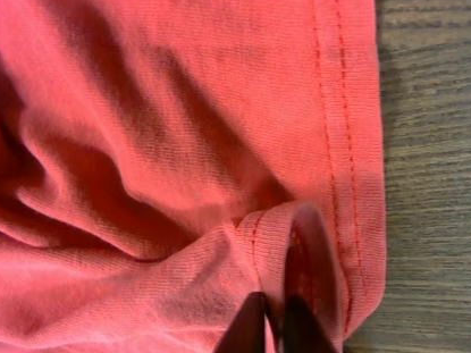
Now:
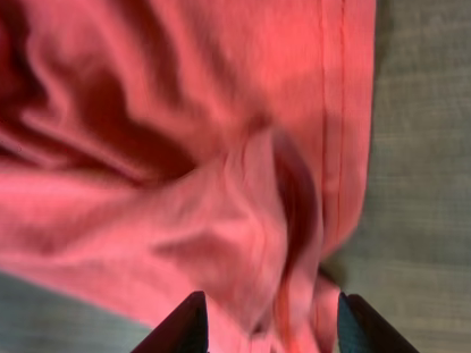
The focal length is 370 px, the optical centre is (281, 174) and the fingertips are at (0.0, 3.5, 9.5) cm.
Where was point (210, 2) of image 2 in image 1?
[203, 71]
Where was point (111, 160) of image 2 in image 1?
[107, 237]
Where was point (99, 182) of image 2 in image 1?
[94, 260]
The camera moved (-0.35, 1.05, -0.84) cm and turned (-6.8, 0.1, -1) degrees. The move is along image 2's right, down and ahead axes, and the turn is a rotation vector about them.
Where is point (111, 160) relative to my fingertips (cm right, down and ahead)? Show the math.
Same point in image 1: (107, 237)
Lens distortion: small
Without the rotation = (107, 237) rotated by (6.8, -0.1, 1) degrees = (108, 190)
Parallax in y = 190 − 160 = 30 px
Pixels from centre = 190 − 174 = 16 px
Depth = (focal length × move down − pixels from centre × move ahead) ÷ parallax = (370 × 1.05 − 16 × (-0.84)) ÷ 30 = (388.5 − (-13.44)) ÷ 30 = 401.94 ÷ 30 = 13.4 cm
Right of the camera = (x − centre x) × depth ÷ focal length = (111 − 281) × 13.4 ÷ 370 = -6.2 cm
Down from the camera = (y − centre y) × depth ÷ focal length = (160 − 174) × 13.4 ÷ 370 = -0.5 cm
From the fingertips = (right, down, depth) − fingertips = (-6.2, -0.5, 13.4) − (0.0, 3.5, 9.5) = (-6.2, -4.0, 3.9) cm
Between the fingers? no
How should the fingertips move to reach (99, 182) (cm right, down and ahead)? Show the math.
Same point in image 1: (94, 260)
Lens distortion: small
Without the rotation = (94, 260) rotated by (6.8, -0.1, 1) degrees = (96, 212)
Parallax in y = 212 − 182 = 30 px
Pixels from centre = 212 − 174 = 38 px
Depth = (focal length × move down − pixels from centre × move ahead) ÷ parallax = (370 × 1.05 − 38 × (-0.84)) ÷ 30 = (388.5 − (-31.92)) ÷ 30 = 420.42 ÷ 30 = 14.0 cm
Right of the camera = (x − centre x) × depth ÷ focal length = (99 − 281) × 14.0 ÷ 370 = -6.9 cm
Down from the camera = (y − centre y) × depth ÷ focal length = (182 − 174) × 14.0 ÷ 370 = 0.3 cm
From the fingertips = (right, down, depth) − fingertips = (-6.9, 0.3, 14.0) − (0.0, 3.5, 9.5) = (-6.9, -3.2, 4.5) cm
Between the fingers? no
